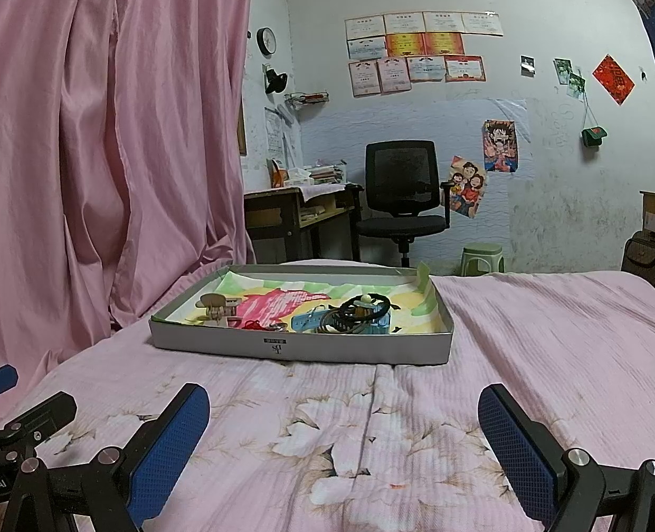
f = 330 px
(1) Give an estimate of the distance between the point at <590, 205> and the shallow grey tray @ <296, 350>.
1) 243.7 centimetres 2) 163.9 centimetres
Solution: 1)
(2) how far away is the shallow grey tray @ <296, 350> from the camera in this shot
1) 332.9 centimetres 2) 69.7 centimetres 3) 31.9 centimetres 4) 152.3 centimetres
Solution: 3)
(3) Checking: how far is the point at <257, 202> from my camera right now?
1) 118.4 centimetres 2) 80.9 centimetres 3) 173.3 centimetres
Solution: 1)
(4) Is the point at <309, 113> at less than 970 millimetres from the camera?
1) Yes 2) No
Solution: 2)
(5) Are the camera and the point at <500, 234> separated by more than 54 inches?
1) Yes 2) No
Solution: 1)
